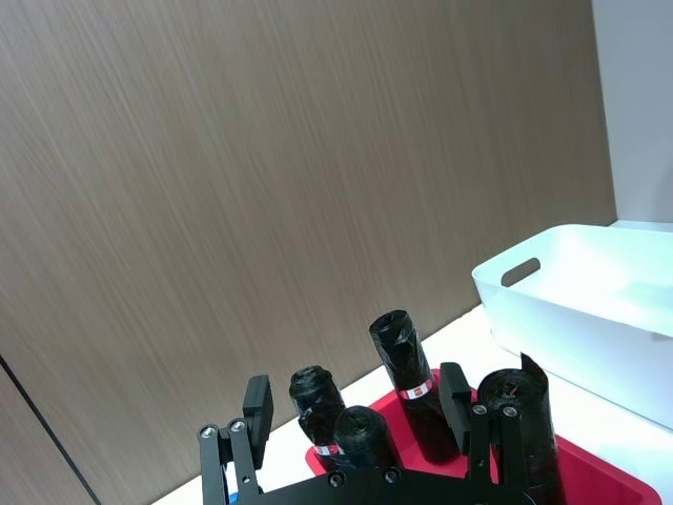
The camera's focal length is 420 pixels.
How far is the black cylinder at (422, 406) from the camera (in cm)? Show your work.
True size ~ 16.2 cm
Opposite edges: (385, 313), (444, 461)
Apparent size = sqrt((444 - 385)**2 + (461 - 313)**2) = 159 px
Depth = focal length * true size / apparent size = 420 * 16.2 / 159 = 42.8 cm
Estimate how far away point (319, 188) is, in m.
0.56
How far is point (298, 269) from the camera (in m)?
0.56
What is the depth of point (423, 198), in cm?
63.1
